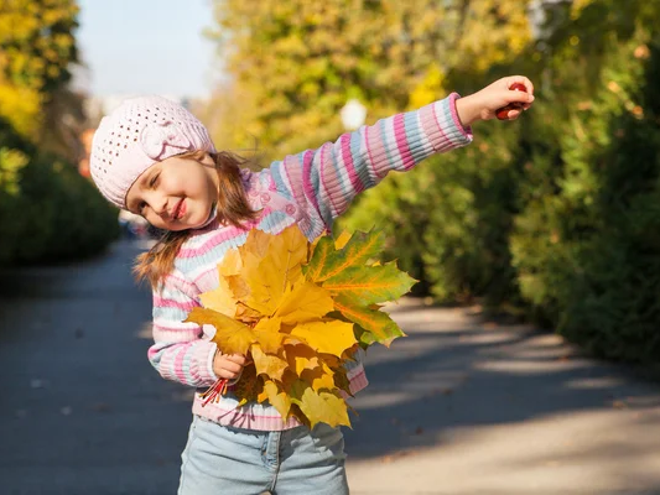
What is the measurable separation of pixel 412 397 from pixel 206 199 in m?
4.76

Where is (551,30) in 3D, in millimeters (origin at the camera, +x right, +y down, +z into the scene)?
(2248, -2204, 11182)

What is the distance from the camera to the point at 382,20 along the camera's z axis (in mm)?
29551

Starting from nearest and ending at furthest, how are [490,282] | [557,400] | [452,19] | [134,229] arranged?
1. [134,229]
2. [557,400]
3. [490,282]
4. [452,19]

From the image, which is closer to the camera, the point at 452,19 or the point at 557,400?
the point at 557,400

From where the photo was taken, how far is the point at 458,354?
30.6ft

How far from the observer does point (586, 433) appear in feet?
20.0

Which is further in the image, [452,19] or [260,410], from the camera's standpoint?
[452,19]

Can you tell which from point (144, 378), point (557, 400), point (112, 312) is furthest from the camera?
point (112, 312)

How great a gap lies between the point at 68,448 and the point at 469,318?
6.64m

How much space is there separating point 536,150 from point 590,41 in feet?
3.52

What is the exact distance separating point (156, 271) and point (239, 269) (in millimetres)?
337

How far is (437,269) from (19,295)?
6900mm

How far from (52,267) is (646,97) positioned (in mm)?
20440

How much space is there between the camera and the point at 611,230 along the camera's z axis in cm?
778

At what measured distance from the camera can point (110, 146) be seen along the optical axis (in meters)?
2.92

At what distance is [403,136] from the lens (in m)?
3.03

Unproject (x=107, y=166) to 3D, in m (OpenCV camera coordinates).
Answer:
(-0.59, -0.21, 2.91)

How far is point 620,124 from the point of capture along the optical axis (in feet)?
26.2

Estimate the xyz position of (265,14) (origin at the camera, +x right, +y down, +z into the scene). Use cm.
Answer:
(-185, -672, 3182)

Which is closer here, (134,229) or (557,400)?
(134,229)

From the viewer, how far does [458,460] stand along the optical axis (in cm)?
564

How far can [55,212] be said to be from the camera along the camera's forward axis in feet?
79.2
